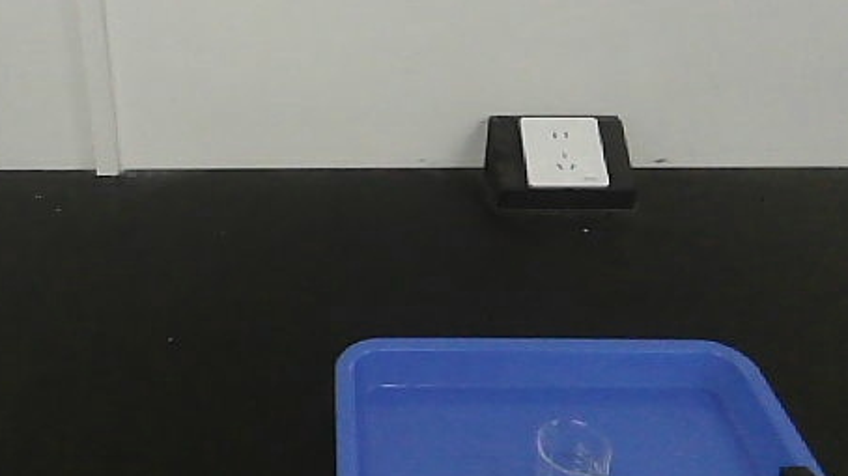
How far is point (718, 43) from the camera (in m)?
1.018
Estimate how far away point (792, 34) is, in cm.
100.8
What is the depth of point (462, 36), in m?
1.002
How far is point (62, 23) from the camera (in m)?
0.991
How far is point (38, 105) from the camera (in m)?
1.034
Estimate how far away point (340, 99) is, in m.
1.038
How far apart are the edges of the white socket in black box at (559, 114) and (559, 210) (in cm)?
10.9
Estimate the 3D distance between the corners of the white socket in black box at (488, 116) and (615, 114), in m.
0.144
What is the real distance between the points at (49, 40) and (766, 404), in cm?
76.5
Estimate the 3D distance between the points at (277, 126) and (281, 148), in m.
0.029
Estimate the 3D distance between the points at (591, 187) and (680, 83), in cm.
17.2
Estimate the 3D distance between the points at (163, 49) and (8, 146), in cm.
22.2
